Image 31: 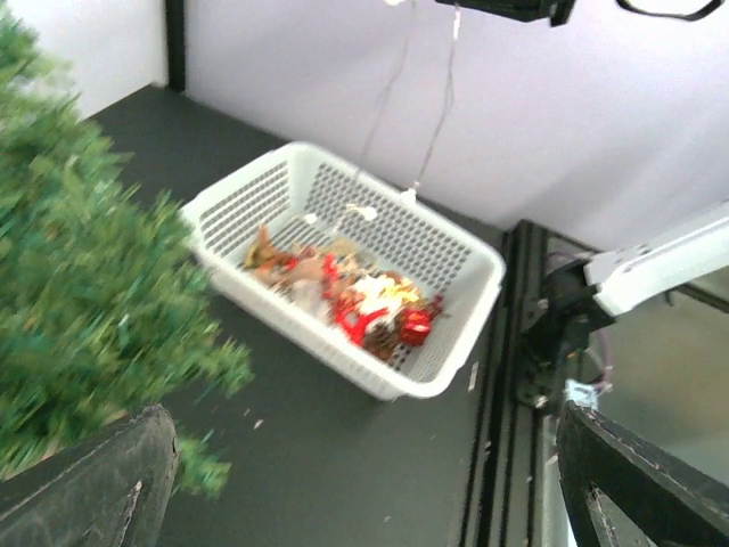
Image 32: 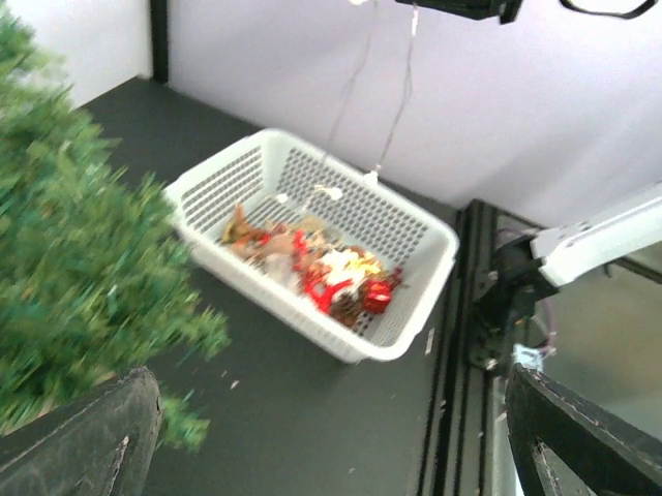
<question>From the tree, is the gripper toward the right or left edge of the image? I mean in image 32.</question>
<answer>right</answer>
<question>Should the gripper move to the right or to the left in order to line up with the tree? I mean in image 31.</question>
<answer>left</answer>
